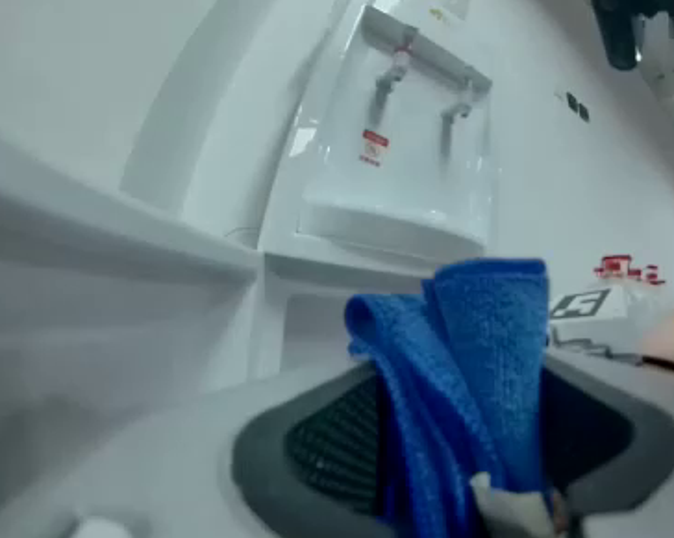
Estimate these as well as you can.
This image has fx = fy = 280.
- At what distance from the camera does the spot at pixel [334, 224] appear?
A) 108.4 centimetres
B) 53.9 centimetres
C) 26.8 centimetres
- C
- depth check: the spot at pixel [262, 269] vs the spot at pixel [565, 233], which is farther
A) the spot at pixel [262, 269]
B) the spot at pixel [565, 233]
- B
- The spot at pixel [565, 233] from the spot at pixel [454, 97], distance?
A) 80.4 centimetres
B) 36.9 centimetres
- A
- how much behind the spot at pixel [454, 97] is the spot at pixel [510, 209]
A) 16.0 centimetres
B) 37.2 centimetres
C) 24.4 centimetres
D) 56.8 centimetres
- B
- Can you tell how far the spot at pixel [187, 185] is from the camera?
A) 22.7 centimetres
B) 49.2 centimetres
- B
